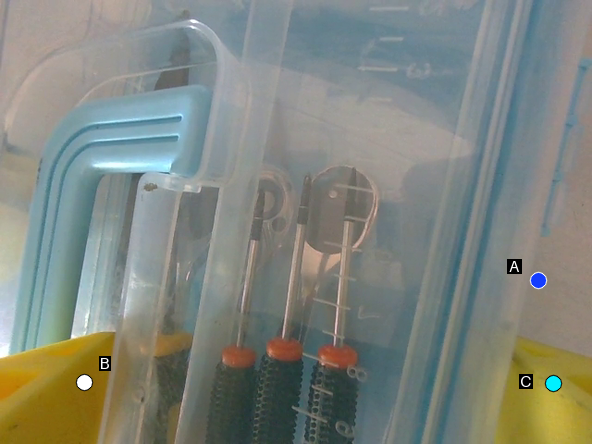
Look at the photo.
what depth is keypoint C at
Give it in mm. 66 mm
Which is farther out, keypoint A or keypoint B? keypoint A
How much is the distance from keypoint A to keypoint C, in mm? 105 mm
